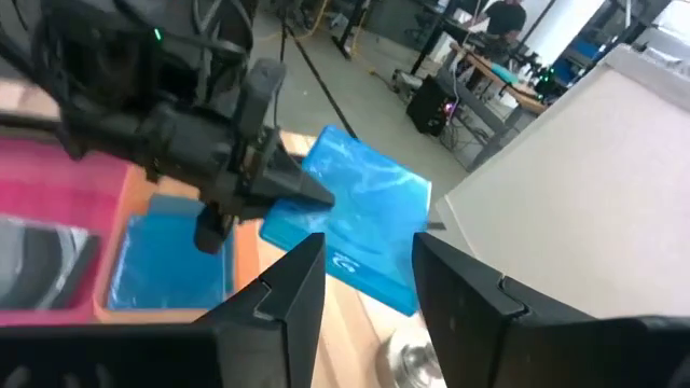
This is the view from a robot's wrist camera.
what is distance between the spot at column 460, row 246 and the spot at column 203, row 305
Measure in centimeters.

about 34.0 centimeters

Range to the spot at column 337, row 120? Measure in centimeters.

about 307.5 centimeters

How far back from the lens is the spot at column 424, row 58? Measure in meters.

about 4.765 meters

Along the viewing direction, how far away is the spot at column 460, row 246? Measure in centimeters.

about 33.4 centimeters

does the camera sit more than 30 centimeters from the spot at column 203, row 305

yes

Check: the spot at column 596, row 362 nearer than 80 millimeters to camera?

yes

